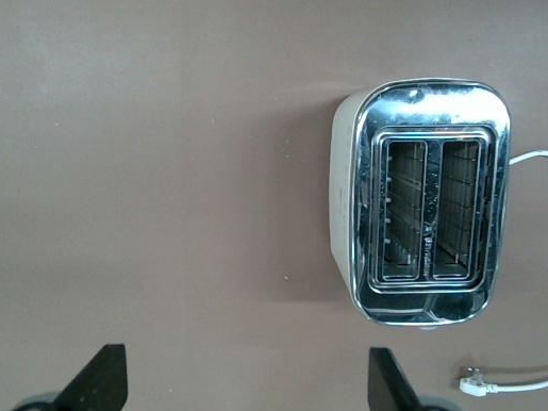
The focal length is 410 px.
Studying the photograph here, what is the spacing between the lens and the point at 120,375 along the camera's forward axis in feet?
0.48

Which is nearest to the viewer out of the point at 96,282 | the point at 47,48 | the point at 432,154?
the point at 432,154

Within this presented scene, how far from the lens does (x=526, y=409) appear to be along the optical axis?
64.8 centimetres

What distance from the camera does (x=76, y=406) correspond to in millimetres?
113

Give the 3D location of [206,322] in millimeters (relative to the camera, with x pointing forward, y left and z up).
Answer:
(615, 100, -174)

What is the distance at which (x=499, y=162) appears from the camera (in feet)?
1.28

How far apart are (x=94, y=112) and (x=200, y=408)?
18.52 inches

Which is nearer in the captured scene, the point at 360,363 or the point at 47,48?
the point at 47,48

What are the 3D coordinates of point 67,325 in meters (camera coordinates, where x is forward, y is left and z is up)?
(0.614, 0.308, -0.179)

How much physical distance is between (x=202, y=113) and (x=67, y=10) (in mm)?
214

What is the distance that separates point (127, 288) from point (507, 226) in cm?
55.9

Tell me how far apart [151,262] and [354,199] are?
33.3 cm

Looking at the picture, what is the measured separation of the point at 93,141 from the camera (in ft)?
1.84

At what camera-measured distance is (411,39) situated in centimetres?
53.6

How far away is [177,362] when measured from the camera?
0.63 metres

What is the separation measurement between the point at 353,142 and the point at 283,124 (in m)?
0.18

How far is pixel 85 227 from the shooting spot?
22.99 inches

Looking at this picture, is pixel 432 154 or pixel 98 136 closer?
pixel 432 154

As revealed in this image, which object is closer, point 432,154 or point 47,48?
point 432,154

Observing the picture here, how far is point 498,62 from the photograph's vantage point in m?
0.54

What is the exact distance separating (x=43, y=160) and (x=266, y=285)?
1.170ft

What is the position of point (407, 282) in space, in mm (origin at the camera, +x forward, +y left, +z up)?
(417, -136, -79)

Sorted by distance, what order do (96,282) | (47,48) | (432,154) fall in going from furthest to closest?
1. (96,282)
2. (47,48)
3. (432,154)
